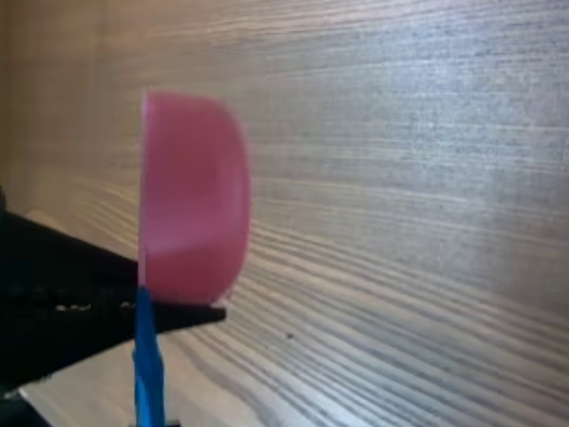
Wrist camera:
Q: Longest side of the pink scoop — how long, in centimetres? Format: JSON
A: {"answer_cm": 6.1}
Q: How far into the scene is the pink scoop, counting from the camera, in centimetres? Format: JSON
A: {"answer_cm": 16.8}
